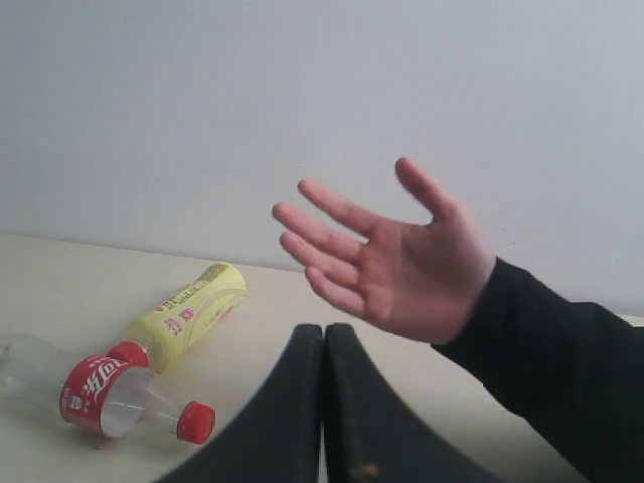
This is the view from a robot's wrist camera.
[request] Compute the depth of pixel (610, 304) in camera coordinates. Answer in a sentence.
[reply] Relative to the camera, pixel (610, 304) sits at a depth of 0.696 m.
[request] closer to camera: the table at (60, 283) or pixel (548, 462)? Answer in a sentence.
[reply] Of the table at (60, 283) and pixel (548, 462), the one in front from the camera's view is pixel (548, 462).
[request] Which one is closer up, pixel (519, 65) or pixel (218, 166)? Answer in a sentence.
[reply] Of pixel (519, 65) and pixel (218, 166), the lower depth value goes to pixel (519, 65).
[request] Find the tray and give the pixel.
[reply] I don't see any tray in this image.
